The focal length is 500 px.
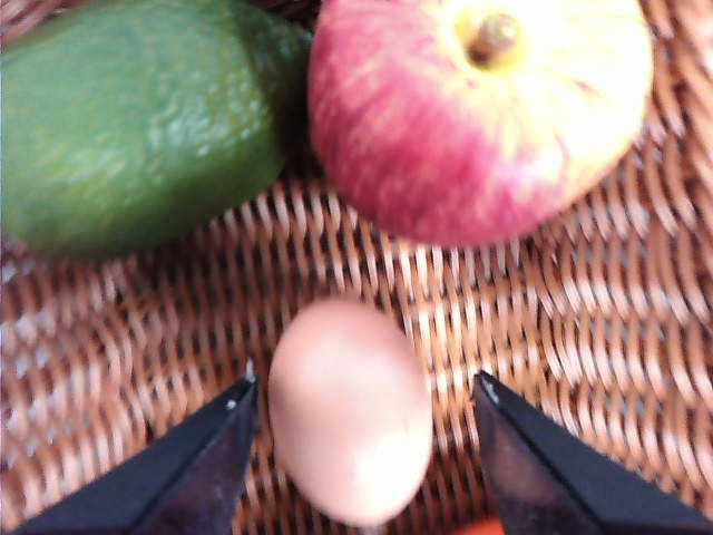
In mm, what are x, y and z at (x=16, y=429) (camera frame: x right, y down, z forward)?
(-86, 39, 122)

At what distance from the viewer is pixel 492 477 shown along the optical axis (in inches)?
4.32

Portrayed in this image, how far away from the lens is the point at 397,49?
8.5 cm

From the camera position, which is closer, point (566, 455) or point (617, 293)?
point (566, 455)

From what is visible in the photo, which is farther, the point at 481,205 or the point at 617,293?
the point at 617,293

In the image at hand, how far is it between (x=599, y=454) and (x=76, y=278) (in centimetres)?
13.7

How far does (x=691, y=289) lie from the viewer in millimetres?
119

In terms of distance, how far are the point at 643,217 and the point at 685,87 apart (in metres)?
0.031

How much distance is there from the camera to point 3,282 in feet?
0.410

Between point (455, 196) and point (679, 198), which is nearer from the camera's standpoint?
point (455, 196)

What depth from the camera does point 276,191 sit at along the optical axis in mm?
152

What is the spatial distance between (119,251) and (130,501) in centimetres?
6.3

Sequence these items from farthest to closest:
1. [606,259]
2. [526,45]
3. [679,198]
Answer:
1. [606,259]
2. [679,198]
3. [526,45]

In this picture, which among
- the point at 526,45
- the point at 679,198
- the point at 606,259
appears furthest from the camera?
the point at 606,259

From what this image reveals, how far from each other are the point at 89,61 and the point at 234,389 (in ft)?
0.238

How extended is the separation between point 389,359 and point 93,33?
93 mm

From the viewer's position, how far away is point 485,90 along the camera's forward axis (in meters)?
0.085

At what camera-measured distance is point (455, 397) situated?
0.540ft

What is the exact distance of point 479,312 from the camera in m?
0.163

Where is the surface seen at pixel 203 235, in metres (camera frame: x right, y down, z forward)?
(-0.051, -0.009, 0.153)

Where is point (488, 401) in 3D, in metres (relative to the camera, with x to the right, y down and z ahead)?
(0.026, 0.029, 0.110)

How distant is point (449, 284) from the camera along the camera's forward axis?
0.523ft
